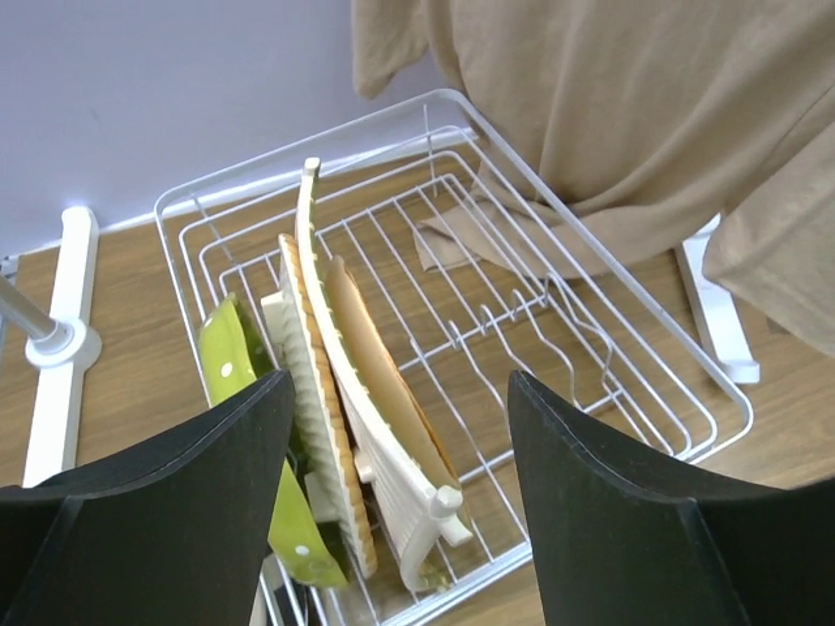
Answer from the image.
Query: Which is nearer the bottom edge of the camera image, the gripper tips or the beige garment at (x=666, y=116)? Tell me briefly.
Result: The gripper tips are closer to the bottom edge than the beige garment at (x=666, y=116).
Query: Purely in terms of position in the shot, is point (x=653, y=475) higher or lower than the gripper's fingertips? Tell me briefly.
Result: Point (x=653, y=475) is lower in the shot.
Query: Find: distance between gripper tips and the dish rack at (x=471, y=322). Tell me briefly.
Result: I estimate 34.9 centimeters.
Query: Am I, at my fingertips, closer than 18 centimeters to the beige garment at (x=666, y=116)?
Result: No
